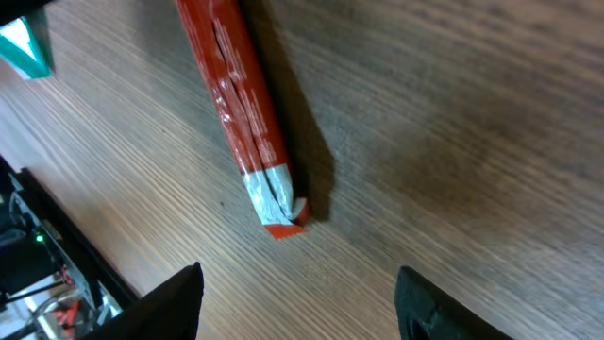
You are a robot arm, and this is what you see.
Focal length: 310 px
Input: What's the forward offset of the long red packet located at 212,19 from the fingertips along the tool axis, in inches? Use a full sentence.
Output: The remaining forward travel before the fingers are even with the long red packet located at 212,19 is 1.9 inches.
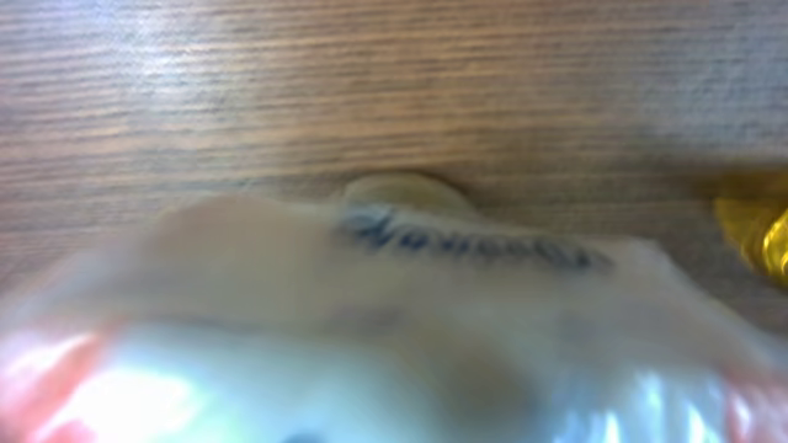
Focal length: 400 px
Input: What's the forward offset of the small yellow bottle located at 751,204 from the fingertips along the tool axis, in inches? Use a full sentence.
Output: The remaining forward travel before the fingers are even with the small yellow bottle located at 751,204 is 2.1 inches.
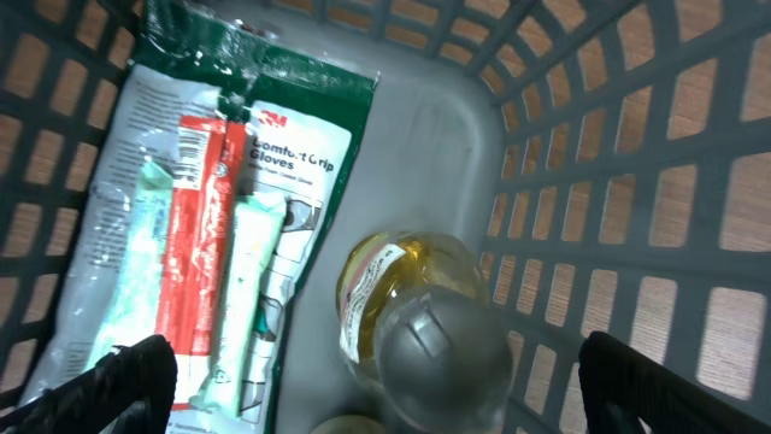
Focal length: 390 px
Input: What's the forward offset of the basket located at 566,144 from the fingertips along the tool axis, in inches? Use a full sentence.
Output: The remaining forward travel before the fingers are even with the basket located at 566,144 is 4.4 inches.
